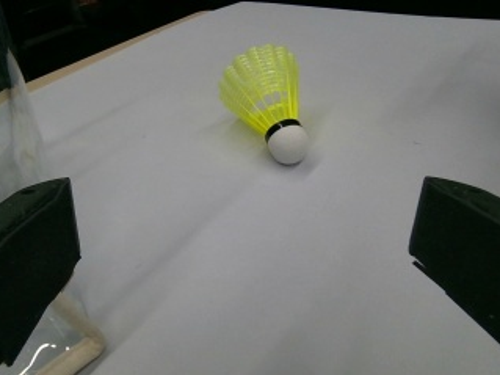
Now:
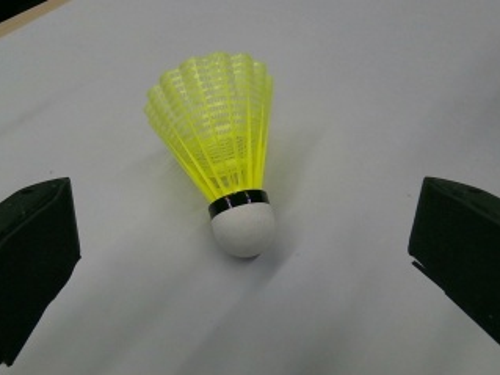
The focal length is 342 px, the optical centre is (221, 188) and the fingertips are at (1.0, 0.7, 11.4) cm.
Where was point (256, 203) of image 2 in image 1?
[295, 126]
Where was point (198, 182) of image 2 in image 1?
[257, 120]
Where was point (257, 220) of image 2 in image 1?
[297, 135]
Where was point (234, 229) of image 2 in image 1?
[283, 141]
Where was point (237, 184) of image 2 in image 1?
[283, 115]
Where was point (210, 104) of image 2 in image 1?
[266, 72]
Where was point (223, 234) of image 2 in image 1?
[276, 145]
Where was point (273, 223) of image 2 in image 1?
[307, 139]
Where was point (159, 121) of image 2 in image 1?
[230, 88]
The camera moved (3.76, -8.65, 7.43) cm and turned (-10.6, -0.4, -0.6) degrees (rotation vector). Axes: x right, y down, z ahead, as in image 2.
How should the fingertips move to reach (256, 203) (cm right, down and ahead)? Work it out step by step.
In image 1: (295, 126)
Lens distortion: small
With the camera's turn undone = (295, 126) rotated by (10.6, 0.4, 0.6) degrees = (303, 58)
Disparity in y = 58 − 203 = -145 px
Pixels from centre = 58 − 188 = -130 px
Depth = (focal length × move down − pixels from centre × move ahead) ÷ disparity = (342 × (-8.65) − (-130) × 7.43) ÷ (-145) = (-2958.3 − (-965.9)) ÷ (-145) = -1992.4 ÷ (-145) = 13.7 cm
Right of the camera = (x − centre x) × depth ÷ focal length = (256 − 221) × 13.7 ÷ 342 = 1.4 cm
Down from the camera = (y − centre y) × depth ÷ focal length = (203 − 188) × 13.7 ÷ 342 = 0.6 cm
From the fingertips = (right, down, depth) − fingertips = (1.4, 0.6, 13.7) − (1.0, 0.7, 11.4) = (0.4, -0.1, 2.3) cm
Would closing now pinch that exact spot? no
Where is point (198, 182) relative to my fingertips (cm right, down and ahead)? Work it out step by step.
In image 1: (257, 120)
Lens distortion: small
With the camera's turn undone = (257, 120) rotated by (10.6, 0.4, 0.6) degrees = (263, 51)
Disparity in y = 51 − 182 = -131 px
Pixels from centre = 51 − 188 = -137 px
Depth = (focal length × move down − pixels from centre × move ahead) ÷ disparity = (342 × (-8.65) − (-137) × 7.43) ÷ (-131) = (-2958.3 − (-1017.91)) ÷ (-131) = -1940.39 ÷ (-131) = 14.8 cm
Right of the camera = (x − centre x) × depth ÷ focal length = (198 − 221) × 14.8 ÷ 342 = -1.0 cm
Down from the camera = (y − centre y) × depth ÷ focal length = (182 − 188) × 14.8 ÷ 342 = -0.3 cm
From the fingertips = (right, down, depth) − fingertips = (-1.0, -0.3, 14.8) − (1.0, 0.7, 11.4) = (-2.0, -1.0, 3.4) cm
Would closing now pinch that exact spot? no
